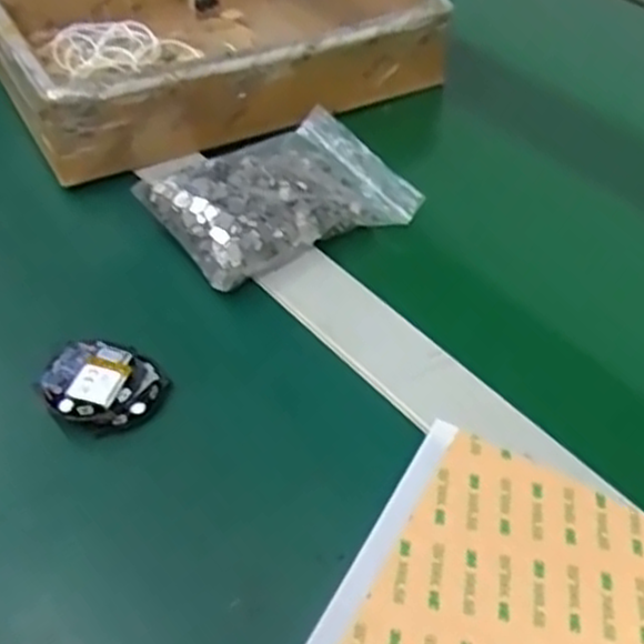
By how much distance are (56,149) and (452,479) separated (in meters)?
0.289

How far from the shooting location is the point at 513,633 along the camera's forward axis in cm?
31.6

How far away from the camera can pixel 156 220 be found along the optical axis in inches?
18.08

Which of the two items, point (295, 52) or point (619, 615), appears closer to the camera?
point (619, 615)

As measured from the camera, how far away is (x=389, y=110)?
59.8cm

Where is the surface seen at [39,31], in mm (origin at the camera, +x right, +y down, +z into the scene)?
(-212, -218, 617)

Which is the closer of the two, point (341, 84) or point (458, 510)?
point (458, 510)

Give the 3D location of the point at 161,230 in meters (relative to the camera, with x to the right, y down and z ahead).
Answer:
(-0.088, -0.051, 0.459)

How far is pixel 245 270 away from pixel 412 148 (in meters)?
0.255

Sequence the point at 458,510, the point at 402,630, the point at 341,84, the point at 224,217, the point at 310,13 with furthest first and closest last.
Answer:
the point at 310,13 > the point at 341,84 > the point at 224,217 > the point at 458,510 > the point at 402,630

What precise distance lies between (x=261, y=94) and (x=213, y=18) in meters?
0.148

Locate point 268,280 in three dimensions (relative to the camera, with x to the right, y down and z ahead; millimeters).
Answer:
(-28, -22, 439)

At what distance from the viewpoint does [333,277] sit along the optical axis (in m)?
0.444

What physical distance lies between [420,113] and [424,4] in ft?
0.280

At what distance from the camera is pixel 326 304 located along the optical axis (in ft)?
1.400

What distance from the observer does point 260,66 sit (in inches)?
19.75

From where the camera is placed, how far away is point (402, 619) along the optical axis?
319 millimetres

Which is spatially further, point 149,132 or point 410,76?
point 410,76

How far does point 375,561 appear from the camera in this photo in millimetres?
334

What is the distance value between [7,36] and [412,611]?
0.411 metres

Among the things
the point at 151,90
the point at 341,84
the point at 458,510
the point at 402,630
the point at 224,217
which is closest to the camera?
the point at 402,630

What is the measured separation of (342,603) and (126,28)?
430mm

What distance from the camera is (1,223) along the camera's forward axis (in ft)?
1.552
